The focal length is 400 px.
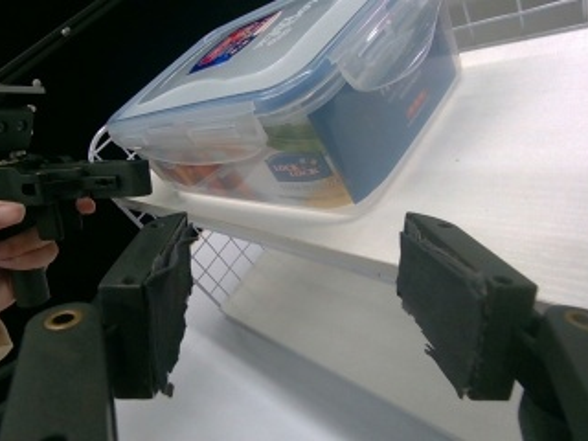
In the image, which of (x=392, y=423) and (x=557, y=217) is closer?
(x=557, y=217)

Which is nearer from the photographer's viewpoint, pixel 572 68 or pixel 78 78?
pixel 572 68

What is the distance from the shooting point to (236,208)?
0.227 meters

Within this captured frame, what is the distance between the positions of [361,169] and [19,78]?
114.0cm

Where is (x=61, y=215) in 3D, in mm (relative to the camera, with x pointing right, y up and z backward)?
(-173, 3, -284)

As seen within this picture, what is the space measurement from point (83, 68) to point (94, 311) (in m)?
1.209

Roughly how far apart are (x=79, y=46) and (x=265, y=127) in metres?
1.140

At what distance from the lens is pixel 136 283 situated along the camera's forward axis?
0.068m

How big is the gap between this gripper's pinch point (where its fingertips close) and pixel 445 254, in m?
0.042

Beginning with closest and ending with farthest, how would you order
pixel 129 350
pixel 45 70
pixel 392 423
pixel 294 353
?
pixel 129 350, pixel 392 423, pixel 294 353, pixel 45 70

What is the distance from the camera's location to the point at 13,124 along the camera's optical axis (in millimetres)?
282

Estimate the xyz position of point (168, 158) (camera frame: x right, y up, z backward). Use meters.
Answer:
(-0.074, 0.036, -0.229)

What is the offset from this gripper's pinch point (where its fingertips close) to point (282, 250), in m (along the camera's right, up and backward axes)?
(-0.006, -0.009, -0.091)

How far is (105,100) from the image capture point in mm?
1104

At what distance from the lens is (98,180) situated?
0.261 m

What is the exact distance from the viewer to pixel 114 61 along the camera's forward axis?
1099 mm

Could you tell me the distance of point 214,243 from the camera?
1.996 feet

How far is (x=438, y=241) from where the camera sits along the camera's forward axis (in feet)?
0.291

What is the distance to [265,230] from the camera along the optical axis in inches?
7.89

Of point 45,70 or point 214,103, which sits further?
point 45,70

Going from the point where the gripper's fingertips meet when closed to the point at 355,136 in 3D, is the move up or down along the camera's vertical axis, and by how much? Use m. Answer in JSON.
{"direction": "up", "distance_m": 0.039}

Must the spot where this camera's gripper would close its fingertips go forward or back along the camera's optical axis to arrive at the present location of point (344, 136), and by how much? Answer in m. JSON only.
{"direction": "forward", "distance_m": 0.040}

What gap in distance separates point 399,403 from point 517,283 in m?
0.271

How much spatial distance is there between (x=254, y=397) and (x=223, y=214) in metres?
0.232

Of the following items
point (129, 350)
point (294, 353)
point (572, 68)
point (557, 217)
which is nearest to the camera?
point (129, 350)

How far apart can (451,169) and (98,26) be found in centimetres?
118.6

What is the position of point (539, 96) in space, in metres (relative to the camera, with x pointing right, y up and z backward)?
(0.105, 0.053, -0.179)
